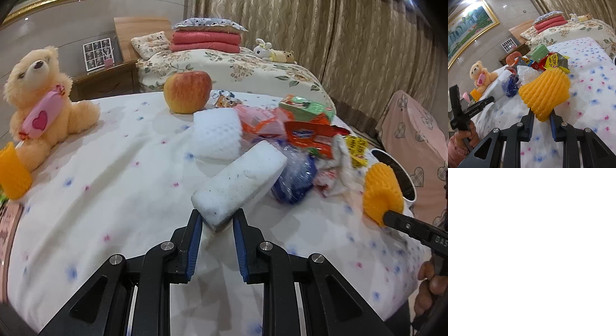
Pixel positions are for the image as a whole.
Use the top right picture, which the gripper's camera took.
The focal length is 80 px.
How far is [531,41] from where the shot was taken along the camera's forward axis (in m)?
1.31

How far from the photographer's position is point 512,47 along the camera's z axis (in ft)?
4.53

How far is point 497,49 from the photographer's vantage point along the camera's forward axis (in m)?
1.47

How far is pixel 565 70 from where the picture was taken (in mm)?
161

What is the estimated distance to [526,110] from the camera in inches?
6.47

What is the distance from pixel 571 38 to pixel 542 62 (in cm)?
82.2

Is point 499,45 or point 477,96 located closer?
point 477,96

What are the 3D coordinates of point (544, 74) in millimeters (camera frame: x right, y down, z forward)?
(18, -15, 116)

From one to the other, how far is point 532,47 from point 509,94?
4.342ft

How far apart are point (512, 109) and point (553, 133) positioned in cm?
14.7

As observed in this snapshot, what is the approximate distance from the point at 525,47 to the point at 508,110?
1.39 m

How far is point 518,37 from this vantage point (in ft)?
4.75

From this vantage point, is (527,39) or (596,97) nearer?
(596,97)

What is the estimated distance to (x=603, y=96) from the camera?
9.1 cm

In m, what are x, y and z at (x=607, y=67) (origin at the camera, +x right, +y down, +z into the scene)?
(0.169, -0.042, 0.116)

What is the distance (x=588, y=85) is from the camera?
0.408 ft
